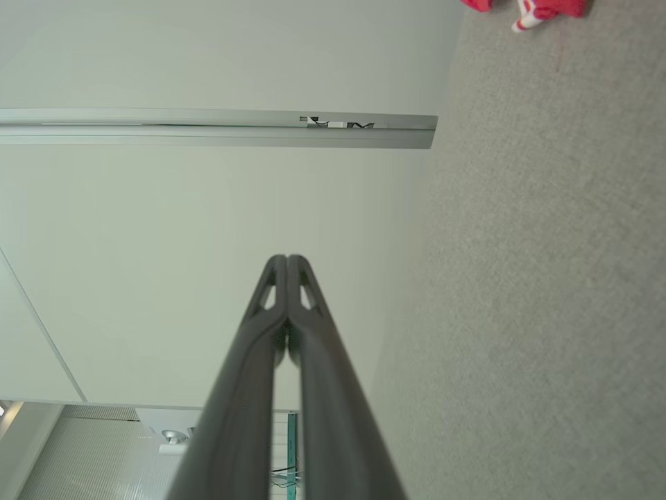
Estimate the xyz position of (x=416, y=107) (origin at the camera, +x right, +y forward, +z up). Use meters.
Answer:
(0.150, 0.632, 0.259)

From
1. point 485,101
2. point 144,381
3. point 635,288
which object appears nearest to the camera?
point 635,288

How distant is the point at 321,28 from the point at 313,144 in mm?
191

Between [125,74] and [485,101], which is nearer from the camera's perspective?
[485,101]

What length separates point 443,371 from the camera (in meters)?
0.314

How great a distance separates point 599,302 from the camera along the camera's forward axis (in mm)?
165

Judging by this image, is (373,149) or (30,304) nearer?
(373,149)

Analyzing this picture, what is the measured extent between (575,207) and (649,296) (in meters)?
0.052

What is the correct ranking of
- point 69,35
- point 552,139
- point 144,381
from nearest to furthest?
point 552,139 → point 69,35 → point 144,381

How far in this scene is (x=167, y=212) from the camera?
0.699 metres

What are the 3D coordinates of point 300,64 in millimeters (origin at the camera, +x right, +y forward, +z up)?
(-55, 566, 315)

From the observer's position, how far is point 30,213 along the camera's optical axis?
2.192ft

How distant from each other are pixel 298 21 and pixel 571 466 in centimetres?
61.4

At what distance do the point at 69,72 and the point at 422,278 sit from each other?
2.200 feet

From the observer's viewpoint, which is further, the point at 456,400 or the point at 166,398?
the point at 166,398

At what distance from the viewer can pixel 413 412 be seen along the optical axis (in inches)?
15.14

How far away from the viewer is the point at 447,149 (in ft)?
1.090

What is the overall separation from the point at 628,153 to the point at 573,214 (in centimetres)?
3.6

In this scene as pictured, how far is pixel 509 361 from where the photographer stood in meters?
0.225

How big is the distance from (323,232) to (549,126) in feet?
1.931

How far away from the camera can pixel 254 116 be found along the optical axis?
1.987 feet

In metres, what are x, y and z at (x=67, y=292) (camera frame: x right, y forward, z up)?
(-0.697, 0.805, -0.111)

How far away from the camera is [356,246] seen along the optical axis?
79.9 centimetres
